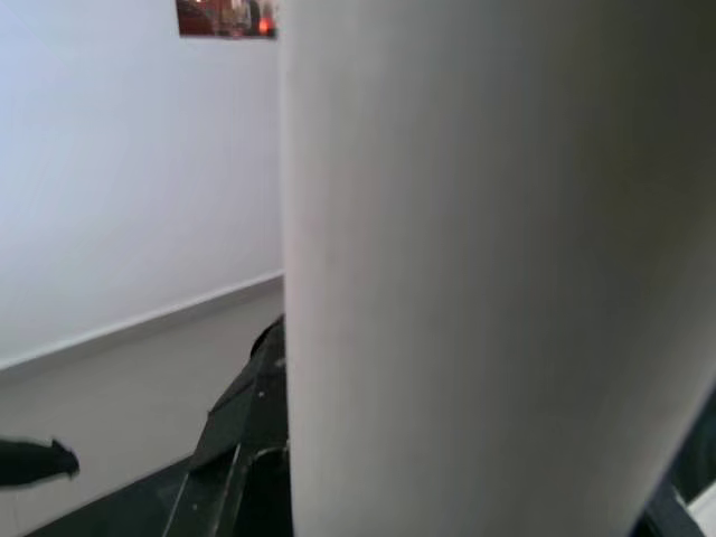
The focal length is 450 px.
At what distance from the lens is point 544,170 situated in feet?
0.127

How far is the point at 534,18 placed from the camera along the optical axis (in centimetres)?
3.6

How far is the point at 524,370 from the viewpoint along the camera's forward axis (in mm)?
45

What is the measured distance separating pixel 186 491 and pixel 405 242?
1.84 inches

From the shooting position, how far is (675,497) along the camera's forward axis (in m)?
0.060

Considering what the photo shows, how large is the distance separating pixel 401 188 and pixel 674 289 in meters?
0.028

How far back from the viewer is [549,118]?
3.8 cm

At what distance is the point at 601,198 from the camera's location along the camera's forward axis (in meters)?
0.040

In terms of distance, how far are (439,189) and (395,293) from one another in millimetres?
11

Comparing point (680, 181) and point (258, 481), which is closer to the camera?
point (680, 181)

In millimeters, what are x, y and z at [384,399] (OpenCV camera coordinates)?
(3, 15, 50)

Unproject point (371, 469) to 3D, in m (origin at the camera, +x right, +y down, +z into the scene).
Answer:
(0.001, 0.025, 0.054)

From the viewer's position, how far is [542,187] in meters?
0.039

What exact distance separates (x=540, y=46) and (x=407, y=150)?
1.3 cm

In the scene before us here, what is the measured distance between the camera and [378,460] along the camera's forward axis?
0.175 ft

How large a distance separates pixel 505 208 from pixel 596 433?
2.9 cm

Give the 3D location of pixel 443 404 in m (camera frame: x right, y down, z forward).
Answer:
(0.009, 0.015, 0.048)

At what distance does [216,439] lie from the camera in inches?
2.57

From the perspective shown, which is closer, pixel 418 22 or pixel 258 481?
pixel 418 22
